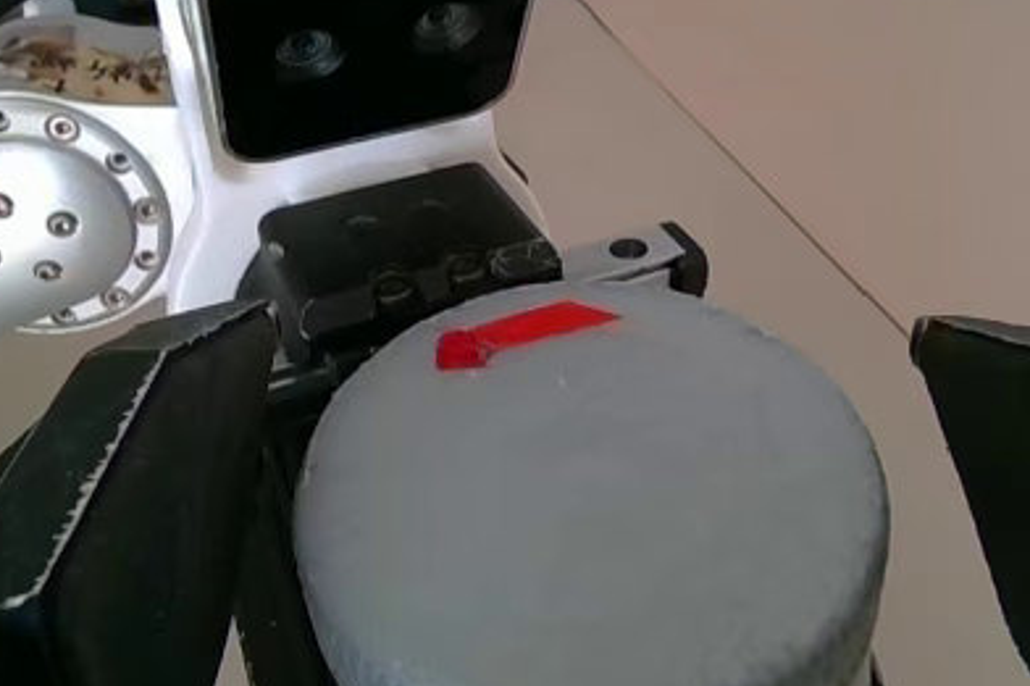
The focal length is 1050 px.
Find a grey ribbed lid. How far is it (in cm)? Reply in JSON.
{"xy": [582, 526], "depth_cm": 7.8}
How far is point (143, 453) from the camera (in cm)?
6.9
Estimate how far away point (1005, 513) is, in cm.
8.6
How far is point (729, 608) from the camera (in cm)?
7.2
